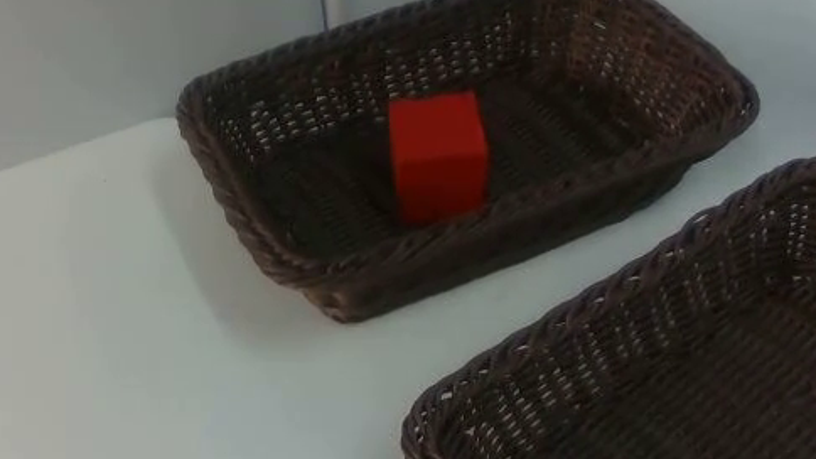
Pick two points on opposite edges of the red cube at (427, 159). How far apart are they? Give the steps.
True size ~ 5.0 cm
Edges: (394, 163), (486, 153)
Size in pixels = sqrt((486 - 394)**2 + (163 - 153)**2) = 93 px
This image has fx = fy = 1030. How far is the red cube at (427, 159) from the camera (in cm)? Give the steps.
Depth = focal length * true size / size in pixels = 1030 * 5.0 / 93 = 55.4 cm
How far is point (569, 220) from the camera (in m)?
0.569
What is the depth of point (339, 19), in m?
0.717
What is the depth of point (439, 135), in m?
0.565
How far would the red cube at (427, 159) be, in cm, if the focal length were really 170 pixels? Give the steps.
Depth = focal length * true size / size in pixels = 170 * 5.0 / 93 = 9.1 cm
